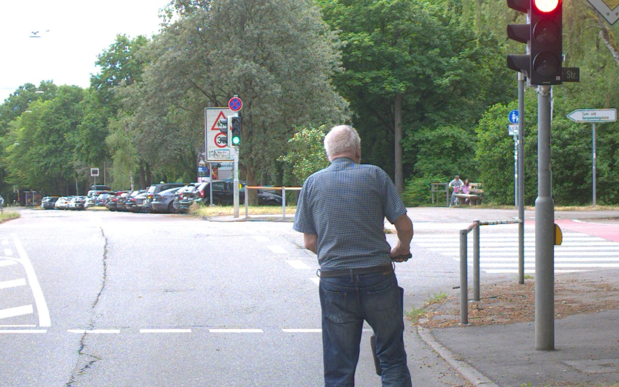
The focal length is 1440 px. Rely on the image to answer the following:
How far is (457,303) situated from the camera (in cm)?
1736

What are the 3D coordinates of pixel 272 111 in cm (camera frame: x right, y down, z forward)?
(-129, -289, 5093)

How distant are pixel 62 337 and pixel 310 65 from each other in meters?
38.4

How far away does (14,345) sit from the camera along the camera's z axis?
1314 centimetres

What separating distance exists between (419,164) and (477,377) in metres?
54.1

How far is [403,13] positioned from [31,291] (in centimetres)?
4383

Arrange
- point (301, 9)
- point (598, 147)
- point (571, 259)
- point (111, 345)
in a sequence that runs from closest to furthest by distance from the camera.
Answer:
point (111, 345), point (571, 259), point (598, 147), point (301, 9)

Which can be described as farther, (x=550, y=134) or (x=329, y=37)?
(x=329, y=37)

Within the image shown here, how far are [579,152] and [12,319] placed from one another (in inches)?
1202

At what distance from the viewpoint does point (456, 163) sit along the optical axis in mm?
60046

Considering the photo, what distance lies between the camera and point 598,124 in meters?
43.8

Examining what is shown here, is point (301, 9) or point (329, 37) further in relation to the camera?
point (329, 37)

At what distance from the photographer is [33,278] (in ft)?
67.3

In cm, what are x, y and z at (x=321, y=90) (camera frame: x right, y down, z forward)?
(42, -371, 5245)

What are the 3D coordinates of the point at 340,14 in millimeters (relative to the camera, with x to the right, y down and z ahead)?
(1353, -7715, 62594)

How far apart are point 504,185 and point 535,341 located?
118 feet

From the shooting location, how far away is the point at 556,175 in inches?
1758

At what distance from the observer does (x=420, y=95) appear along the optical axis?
201 ft

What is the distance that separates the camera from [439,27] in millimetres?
61087

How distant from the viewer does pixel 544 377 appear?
10.8m

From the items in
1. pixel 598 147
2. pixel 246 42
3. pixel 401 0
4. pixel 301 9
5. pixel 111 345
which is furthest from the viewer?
pixel 401 0

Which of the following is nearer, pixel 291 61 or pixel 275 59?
pixel 291 61

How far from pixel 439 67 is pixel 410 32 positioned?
220 cm
